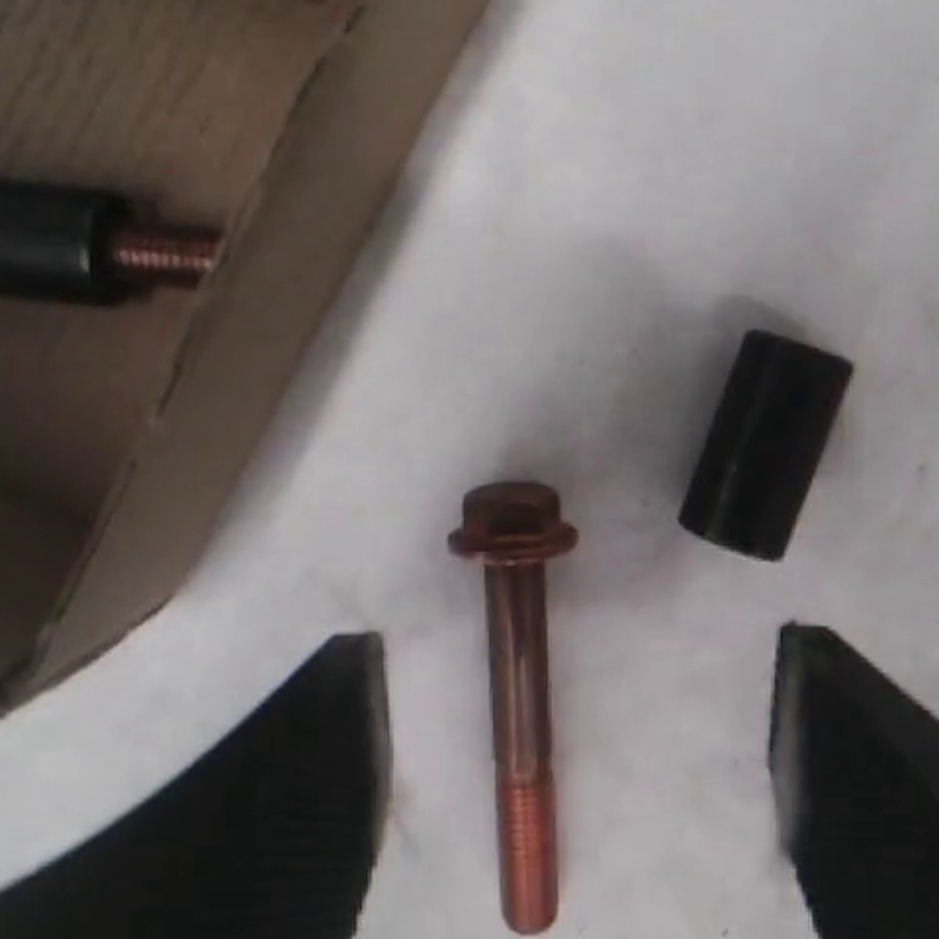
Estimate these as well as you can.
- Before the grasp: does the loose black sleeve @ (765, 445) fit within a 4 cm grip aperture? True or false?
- True.
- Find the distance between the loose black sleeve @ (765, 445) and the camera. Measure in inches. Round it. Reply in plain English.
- The distance from the camera to the loose black sleeve @ (765, 445) is 6 in.
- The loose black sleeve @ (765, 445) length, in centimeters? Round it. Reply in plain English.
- At its longest, the loose black sleeve @ (765, 445) measures roughly 3 cm.
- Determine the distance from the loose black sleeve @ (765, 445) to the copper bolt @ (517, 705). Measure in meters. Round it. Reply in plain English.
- Straight-line distance, the loose black sleeve @ (765, 445) to the copper bolt @ (517, 705): 0.05 m.
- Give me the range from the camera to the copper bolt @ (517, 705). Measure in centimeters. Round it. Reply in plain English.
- Looking through the camera, the copper bolt @ (517, 705) is about 15 cm away.
